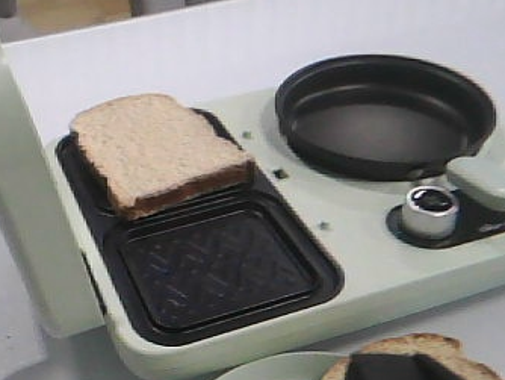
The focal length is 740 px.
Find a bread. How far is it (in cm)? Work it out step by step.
Location: (154, 152)
Endpoints: (93, 170), (213, 128)
Size in pixels = √((213 − 93)² + (170 − 128)²) = 127 px
Physical size ≈ 10.0 cm
Distance from the camera = focal length × physical size ÷ size in pixels = 740 × 10.0 ÷ 127 = 58.3 cm
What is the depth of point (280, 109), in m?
0.58
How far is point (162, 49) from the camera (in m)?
0.85
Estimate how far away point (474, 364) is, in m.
0.43
